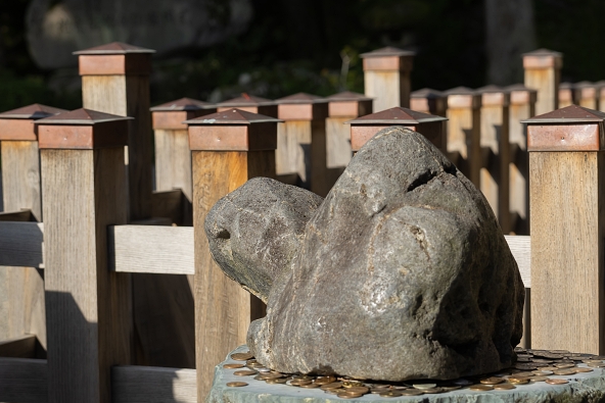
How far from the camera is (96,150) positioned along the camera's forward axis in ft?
9.46

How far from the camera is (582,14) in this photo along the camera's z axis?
1463cm

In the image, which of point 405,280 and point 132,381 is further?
point 132,381

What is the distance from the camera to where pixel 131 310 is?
325 centimetres

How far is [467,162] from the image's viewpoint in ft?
14.2

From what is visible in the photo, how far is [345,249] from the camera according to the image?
215 centimetres

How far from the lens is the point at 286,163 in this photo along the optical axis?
12.2ft

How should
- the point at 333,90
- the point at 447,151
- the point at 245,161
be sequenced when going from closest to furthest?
the point at 245,161 → the point at 447,151 → the point at 333,90

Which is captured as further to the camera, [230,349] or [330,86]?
[330,86]

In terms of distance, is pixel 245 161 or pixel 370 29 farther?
pixel 370 29

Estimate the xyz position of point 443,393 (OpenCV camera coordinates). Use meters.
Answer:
(0.26, 0.35, 2.04)

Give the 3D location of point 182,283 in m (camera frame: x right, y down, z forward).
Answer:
(-0.41, 0.28, 3.83)

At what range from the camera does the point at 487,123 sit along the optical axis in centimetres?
472

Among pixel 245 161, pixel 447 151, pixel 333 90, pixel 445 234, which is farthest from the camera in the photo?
pixel 333 90

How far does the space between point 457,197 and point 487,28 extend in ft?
38.2

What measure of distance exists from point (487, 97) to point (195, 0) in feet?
33.0

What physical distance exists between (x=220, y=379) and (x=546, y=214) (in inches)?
35.2

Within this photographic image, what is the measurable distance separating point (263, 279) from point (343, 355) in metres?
0.36

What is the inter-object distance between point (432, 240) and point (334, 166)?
6.16ft

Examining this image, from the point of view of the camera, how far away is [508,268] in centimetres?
223

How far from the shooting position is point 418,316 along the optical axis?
6.70 feet

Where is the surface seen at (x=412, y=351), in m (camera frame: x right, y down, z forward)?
(0.20, 0.28, 2.06)

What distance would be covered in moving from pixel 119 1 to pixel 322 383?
1282cm
